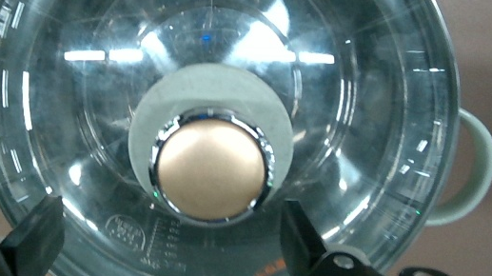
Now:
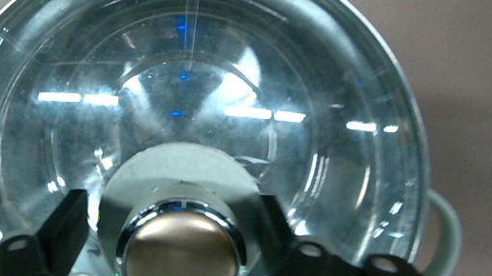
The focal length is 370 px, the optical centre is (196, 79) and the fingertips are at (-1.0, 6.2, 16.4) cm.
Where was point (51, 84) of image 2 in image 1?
[75, 43]
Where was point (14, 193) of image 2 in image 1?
[57, 150]
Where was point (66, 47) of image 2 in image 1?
[84, 3]
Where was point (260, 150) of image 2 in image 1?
[286, 90]
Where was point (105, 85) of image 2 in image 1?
[127, 39]
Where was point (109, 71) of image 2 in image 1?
[131, 25]
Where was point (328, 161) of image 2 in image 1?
[356, 98]
